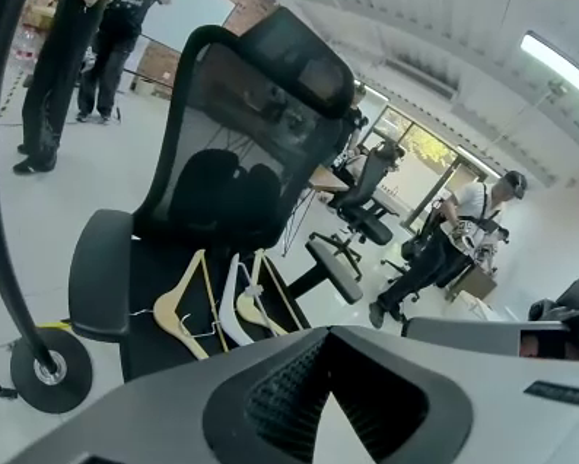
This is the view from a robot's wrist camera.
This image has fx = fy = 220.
Operator: Give me the depth of pixel <436, 95>. Spell it out.
Robot: Two hundred eighty-four centimetres
Operator: I need to know: is pixel <331, 315> over 72 centimetres from the camera? True or false?
Robot: True
Operator: Is pixel <258, 304> set back farther from the camera than pixel <487, 333>? True or false?
Robot: True
Operator: Could you estimate how far pixel <417, 247> is from the camera? Spell it out.
Robot: Two hundred thirty-four centimetres
Operator: Compare the depth of pixel <423, 270> and pixel <533, 273>. Which is farther?
Robot: Pixel <533, 273>
Operator: How far does pixel <533, 273> sit from pixel <436, 95>? Spell it out.
Robot: Three hundred fifty-four centimetres
Operator: how far is pixel <417, 247> from pixel <331, 315> in real life
Spell it out.
Robot: One hundred forty-two centimetres
Operator: How far apart, point to point, are pixel <258, 304> and pixel <423, 270>? Spell it out.
Robot: One hundred seventy-three centimetres
